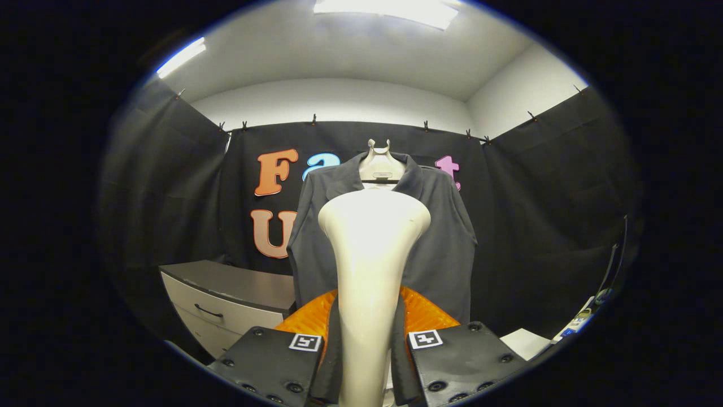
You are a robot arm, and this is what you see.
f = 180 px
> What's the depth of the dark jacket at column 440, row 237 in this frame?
Approx. 41.5 cm
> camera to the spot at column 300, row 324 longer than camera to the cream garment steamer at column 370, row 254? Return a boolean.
False
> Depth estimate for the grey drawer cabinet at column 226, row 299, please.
Approx. 32.5 cm
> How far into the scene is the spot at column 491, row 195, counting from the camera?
Approx. 112.6 cm
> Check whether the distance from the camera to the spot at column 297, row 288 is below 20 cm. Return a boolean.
False
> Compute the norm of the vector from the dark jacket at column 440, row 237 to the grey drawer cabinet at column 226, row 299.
Approx. 58.8 cm
